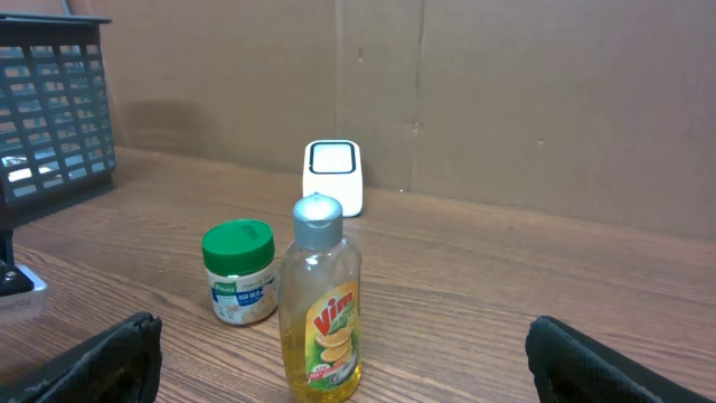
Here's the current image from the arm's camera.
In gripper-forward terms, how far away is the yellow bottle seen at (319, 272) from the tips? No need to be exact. 0.12 metres forward.
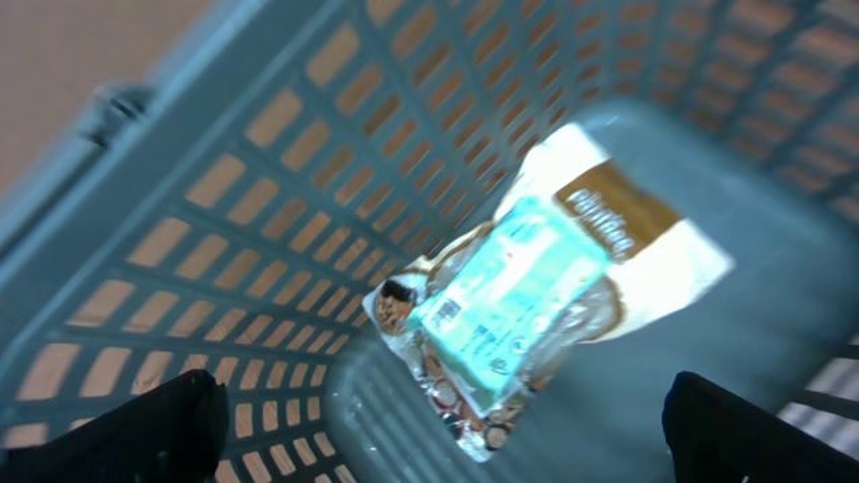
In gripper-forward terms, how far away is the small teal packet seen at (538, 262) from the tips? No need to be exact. 0.18 metres forward.
